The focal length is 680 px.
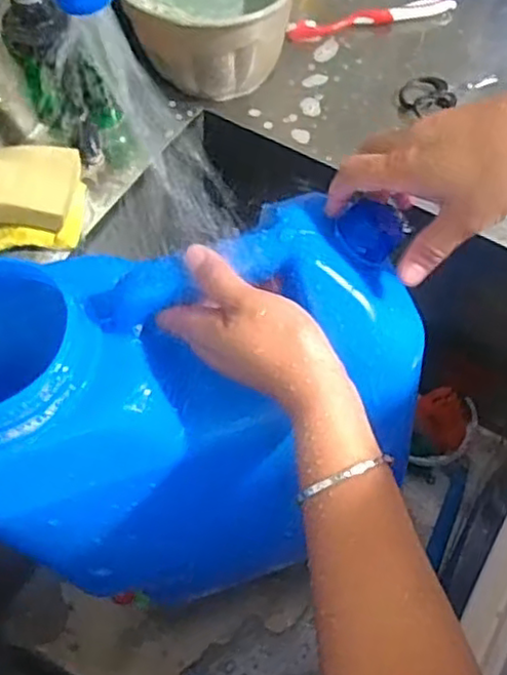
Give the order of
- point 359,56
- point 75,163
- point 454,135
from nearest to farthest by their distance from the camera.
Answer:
point 454,135 → point 75,163 → point 359,56

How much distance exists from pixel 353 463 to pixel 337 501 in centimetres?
2.2

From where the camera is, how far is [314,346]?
374 mm

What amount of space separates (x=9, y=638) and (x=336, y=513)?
0.596 m

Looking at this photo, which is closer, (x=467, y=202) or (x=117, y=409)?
(x=467, y=202)

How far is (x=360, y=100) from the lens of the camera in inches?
27.31

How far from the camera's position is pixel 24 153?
63.8 centimetres

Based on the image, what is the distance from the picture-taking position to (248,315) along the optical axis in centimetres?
37.8

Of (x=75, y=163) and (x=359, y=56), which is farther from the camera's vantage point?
(x=359, y=56)

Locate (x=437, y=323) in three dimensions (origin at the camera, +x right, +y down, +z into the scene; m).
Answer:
(0.247, -0.018, 0.874)

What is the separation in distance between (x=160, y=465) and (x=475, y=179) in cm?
25.5

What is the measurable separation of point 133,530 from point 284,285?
0.690 feet

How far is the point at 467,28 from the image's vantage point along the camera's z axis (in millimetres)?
730

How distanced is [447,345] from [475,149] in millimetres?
559

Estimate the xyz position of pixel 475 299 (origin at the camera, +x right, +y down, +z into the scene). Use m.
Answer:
(0.293, -0.050, 0.857)

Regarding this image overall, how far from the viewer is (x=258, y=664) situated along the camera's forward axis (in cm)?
76.0

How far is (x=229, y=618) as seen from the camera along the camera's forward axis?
80.1 cm

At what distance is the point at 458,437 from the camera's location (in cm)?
84.4

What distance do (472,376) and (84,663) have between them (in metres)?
0.588

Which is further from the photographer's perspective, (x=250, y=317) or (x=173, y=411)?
(x=173, y=411)

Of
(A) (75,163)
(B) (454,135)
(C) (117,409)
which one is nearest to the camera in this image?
(B) (454,135)

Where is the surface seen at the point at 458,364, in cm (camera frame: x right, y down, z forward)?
(27.9, 3.7, 88.2)

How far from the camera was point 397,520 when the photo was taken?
1.105ft
